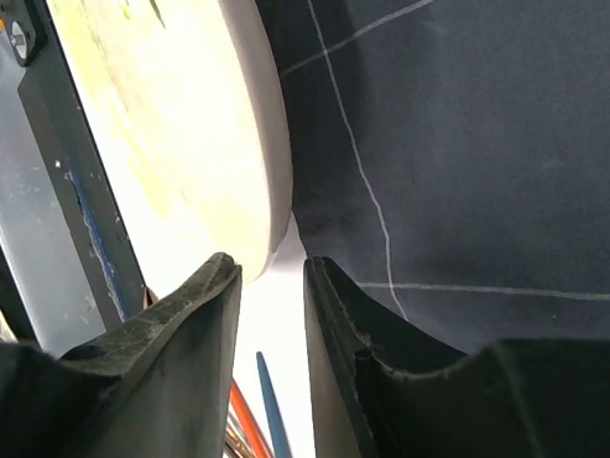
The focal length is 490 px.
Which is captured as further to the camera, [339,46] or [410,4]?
[339,46]

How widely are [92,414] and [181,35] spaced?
0.144 metres

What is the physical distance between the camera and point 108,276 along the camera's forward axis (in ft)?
1.392

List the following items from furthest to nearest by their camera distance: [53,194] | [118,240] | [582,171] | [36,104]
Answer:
[53,194] → [36,104] → [118,240] → [582,171]

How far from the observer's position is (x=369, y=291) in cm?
19.4

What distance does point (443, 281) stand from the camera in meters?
0.167

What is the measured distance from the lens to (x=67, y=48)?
33.5 cm

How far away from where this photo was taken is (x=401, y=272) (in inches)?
7.05

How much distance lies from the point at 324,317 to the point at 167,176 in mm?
181

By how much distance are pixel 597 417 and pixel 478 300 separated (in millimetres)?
133

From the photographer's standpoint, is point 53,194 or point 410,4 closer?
point 410,4

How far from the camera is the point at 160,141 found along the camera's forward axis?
233 millimetres

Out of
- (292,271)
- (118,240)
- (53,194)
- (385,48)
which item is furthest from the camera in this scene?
(53,194)

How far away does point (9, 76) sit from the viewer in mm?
454

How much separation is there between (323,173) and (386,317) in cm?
10.6

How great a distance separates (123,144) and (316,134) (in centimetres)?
18.5

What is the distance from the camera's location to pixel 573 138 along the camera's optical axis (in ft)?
0.404

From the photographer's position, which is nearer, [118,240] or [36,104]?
[118,240]

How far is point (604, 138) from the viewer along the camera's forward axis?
118mm

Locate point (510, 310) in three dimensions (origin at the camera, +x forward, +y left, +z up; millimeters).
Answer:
(152, -62, -24)

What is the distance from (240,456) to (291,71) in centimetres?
26.6

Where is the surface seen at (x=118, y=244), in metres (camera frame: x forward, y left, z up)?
(0.389, 0.152, -0.013)

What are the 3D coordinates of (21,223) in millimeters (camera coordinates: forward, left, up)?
(620, 375, 7)
